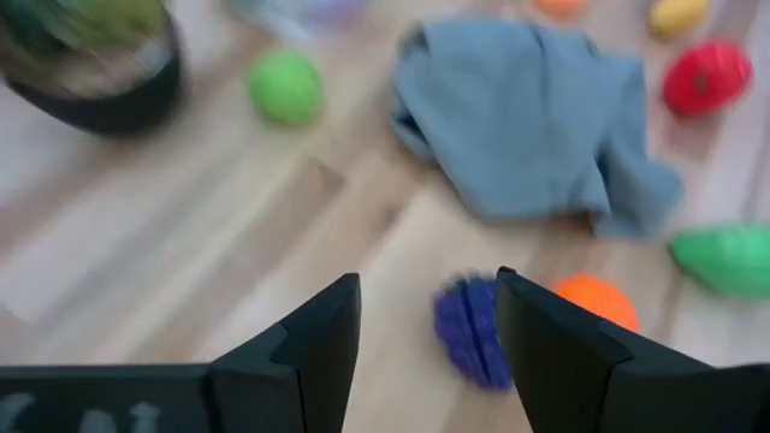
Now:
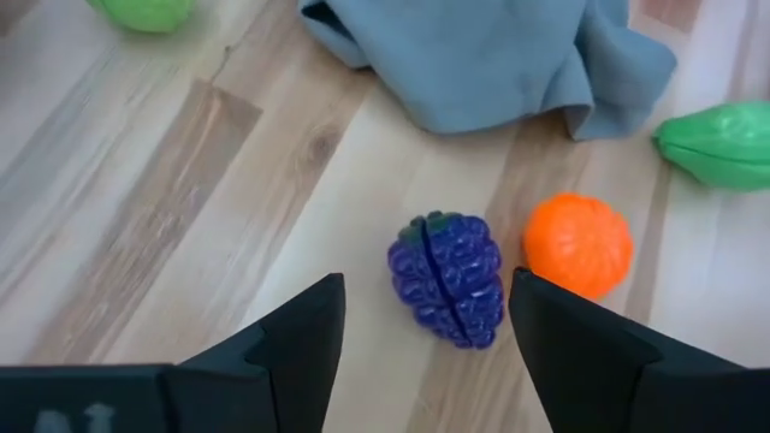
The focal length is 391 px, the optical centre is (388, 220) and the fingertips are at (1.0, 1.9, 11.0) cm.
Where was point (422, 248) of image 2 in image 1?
[461, 301]
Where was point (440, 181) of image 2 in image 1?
[482, 255]
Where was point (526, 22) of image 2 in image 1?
[556, 137]
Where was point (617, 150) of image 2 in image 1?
[635, 252]
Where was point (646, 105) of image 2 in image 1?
[656, 215]
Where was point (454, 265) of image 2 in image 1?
[485, 314]
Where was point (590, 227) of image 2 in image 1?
[603, 305]
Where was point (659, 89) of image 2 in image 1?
[668, 205]
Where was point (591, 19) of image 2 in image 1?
[610, 144]
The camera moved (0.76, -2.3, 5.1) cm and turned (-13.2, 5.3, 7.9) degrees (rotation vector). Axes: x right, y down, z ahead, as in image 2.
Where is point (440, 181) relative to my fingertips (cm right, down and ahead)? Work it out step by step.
Same point in image 1: (482, 255)
Lens distortion: small
Corrected for the turn = (482, 255) rotated by (13.2, -5.3, -7.9) degrees = (443, 154)
Parallax in y = 154 - 181 = -27 px
Pixels from centre = 154 - 220 = -66 px
Depth = (focal length * move down - pixels from centre * move ahead) / parallax = (391 * (-2.3) - (-66) * 5.1) / (-27) = (-899.3 - (-336.6)) / (-27) = -562.7 / (-27) = 20.8 cm
Right of the camera = (x - centre x) * depth / focal length = (440 - 388) * 20.8 / 391 = 2.8 cm
Down from the camera = (y - centre y) * depth / focal length = (181 - 220) * 20.8 / 391 = -2.1 cm
Offset = (right, down, depth) - fingertips = (2.8, -2.1, 20.8) - (1.0, 1.9, 11.0) = (1.8, -4.0, 9.8) cm
If I closed now, would that point be between the fingertips? no
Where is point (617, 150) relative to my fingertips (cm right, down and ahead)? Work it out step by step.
Same point in image 1: (635, 252)
Lens distortion: small
Corrected for the turn = (635, 252) rotated by (13.2, -5.3, -7.9) degrees = (587, 131)
Parallax in x = 587 - 617 = -30 px
Pixels from centre = 587 - 388 = 199 px
Depth = (focal length * move right - pixels from centre * move ahead) / parallax = (391 * 0.76 - 199 * 5.1) / (-30) = (297.16 - 1014.9) / (-30) = -717.74 / (-30) = 23.9 cm
Right of the camera ≈ 14.2 cm
Down from the camera ≈ -4.3 cm
Offset = (right, down, depth) - fingertips = (14.2, -4.3, 23.9) - (1.0, 1.9, 11.0) = (13.2, -6.2, 12.9) cm
If I closed now, would that point be between the fingertips? no
